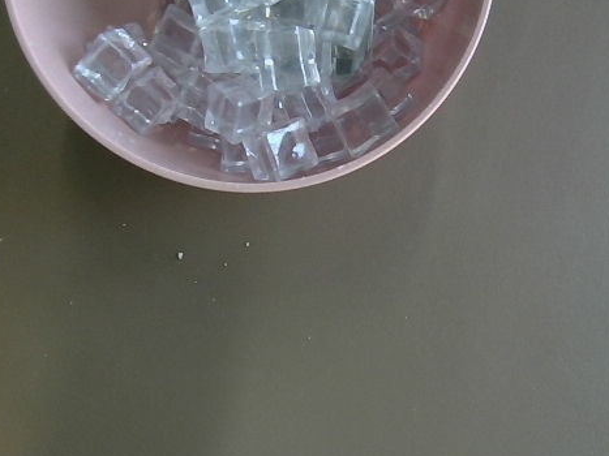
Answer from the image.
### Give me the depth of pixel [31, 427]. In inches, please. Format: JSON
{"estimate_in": 13.2}

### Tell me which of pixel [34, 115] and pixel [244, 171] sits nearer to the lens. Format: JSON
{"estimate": "pixel [244, 171]"}

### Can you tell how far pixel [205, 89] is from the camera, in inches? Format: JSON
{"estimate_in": 10.8}

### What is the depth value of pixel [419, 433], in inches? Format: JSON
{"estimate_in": 12.8}

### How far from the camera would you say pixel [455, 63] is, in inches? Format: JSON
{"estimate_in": 9.6}

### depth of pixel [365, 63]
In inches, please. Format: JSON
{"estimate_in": 10.9}

